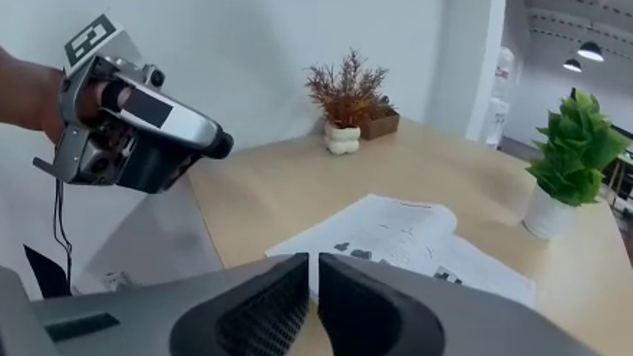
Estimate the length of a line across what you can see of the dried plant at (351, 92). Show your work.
Actual size ~ 19.9 cm
Opposite edges: (311, 67), (374, 106)
Size in pixels = sqrt((374 - 311)**2 + (106 - 67)**2) = 74 px
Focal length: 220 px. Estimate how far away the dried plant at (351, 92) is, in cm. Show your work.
Distance = focal length * actual size / size in pixels = 220 * 19.9 / 74 = 59.2 cm
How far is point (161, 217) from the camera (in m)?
0.50
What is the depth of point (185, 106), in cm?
14.8
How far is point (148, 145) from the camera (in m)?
0.17
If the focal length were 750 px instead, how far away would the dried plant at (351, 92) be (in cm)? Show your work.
Distance = focal length * actual size / size in pixels = 750 * 19.9 / 74 = 201.7 cm
